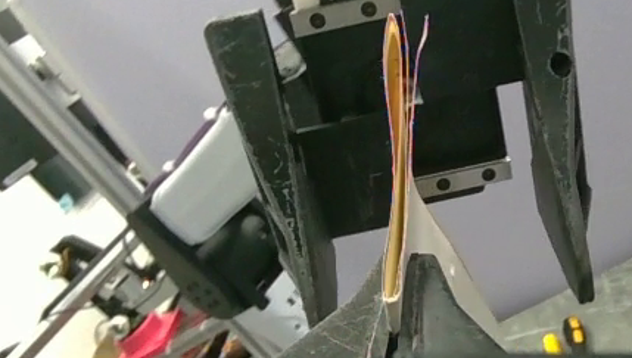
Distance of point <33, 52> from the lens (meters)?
It's 0.964 m away.
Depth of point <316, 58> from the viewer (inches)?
10.1 in from the camera.
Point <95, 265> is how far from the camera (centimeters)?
Point <95, 265> sits about 102.5 cm away.
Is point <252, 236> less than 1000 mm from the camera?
yes
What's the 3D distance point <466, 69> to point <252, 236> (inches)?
I get 14.4 in.
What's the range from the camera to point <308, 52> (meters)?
I'd estimate 0.254 m.
